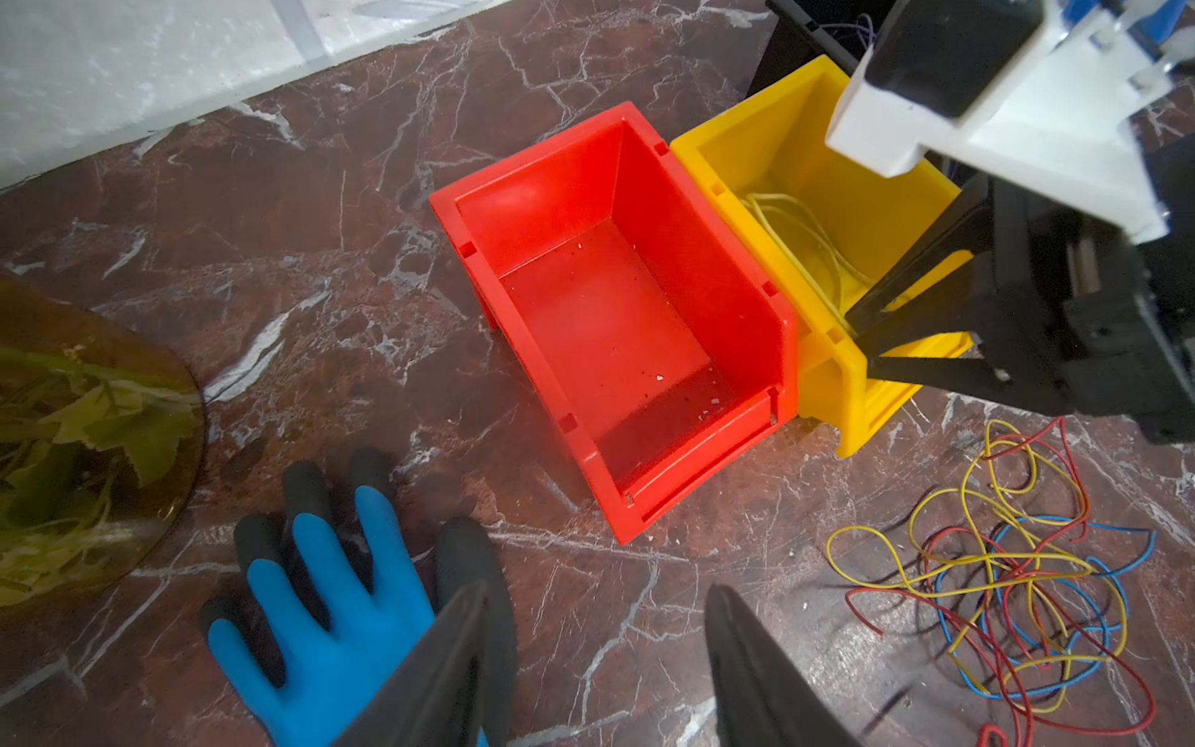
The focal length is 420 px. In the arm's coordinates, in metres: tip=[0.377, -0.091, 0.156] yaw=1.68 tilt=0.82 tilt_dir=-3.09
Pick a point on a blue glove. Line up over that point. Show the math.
Blue glove: at (342, 662)
Spot straight below the gripper: (580, 563)
Offset right in the image ≈ -0.108 m
Offset up in the image ≈ -0.037 m
Image right, in the arm's axes = (cos(yaw), sin(yaw)) = (cos(1.68), sin(1.68)) = (-0.109, 0.994)
Image up, in the arm's axes = (-sin(yaw), cos(yaw)) = (-0.994, -0.109)
Move = offset right × image right + offset up × image up = -0.108 × (-0.109, 0.994) + (-0.037) × (-0.994, -0.109) = (0.049, -0.103) m
New position = tip + move = (0.377, -0.091) + (0.049, -0.103) = (0.426, -0.194) m
Length of the move = √(0.049² + (-0.103)²) = 0.114 m
Lined up before the move (within 0.02 m)? 0.114 ≥ 0.02, so no
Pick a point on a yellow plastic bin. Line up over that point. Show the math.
Yellow plastic bin: at (757, 151)
Spot straight below the gripper: (580, 563)
Offset right in the image ≈ 0.113 m
Offset up in the image ≈ 0.236 m
Image right, in the arm's axes = (cos(yaw), sin(yaw)) = (cos(1.68), sin(1.68)) = (-0.109, 0.994)
Image up, in the arm's axes = (-sin(yaw), cos(yaw)) = (-0.994, -0.109)
Move = offset right × image right + offset up × image up = 0.113 × (-0.109, 0.994) + 0.236 × (-0.994, -0.109) = (-0.247, 0.087) m
New position = tip + move = (0.377, -0.091) + (-0.247, 0.087) = (0.130, -0.004) m
Length of the move = √((-0.247)² + 0.087²) = 0.262 m
Lined up before the move (within 0.02 m)? 0.262 ≥ 0.02, so no
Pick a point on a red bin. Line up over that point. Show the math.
Red bin: at (645, 320)
Spot straight below the gripper: (580, 563)
Offset right in the image ≈ 0.041 m
Offset up in the image ≈ 0.137 m
Image right, in the arm's axes = (cos(yaw), sin(yaw)) = (cos(1.68), sin(1.68)) = (-0.109, 0.994)
Image up, in the arm's axes = (-sin(yaw), cos(yaw)) = (-0.994, -0.109)
Move = offset right × image right + offset up × image up = 0.041 × (-0.109, 0.994) + 0.137 × (-0.994, -0.109) = (-0.141, 0.026) m
New position = tip + move = (0.377, -0.091) + (-0.141, 0.026) = (0.236, -0.065) m
Length of the move = √((-0.141)² + 0.026²) = 0.143 m
Lined up before the move (within 0.02 m)? 0.143 ≥ 0.02, so no
